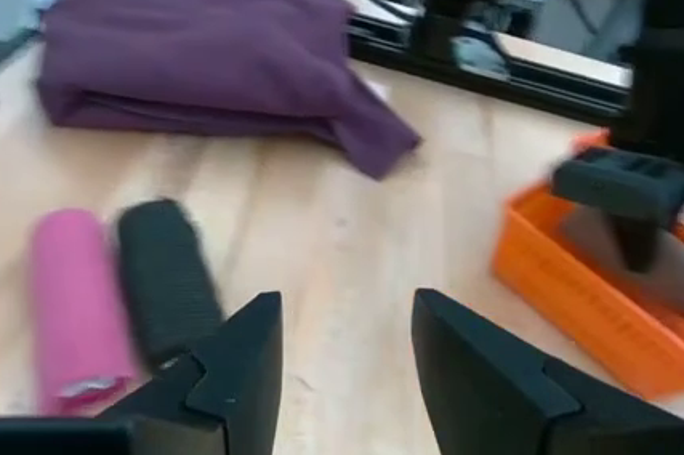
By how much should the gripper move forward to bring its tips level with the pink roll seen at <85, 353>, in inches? Roughly 3.8 inches
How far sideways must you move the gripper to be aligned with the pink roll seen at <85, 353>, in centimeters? Left 10.2 centimeters
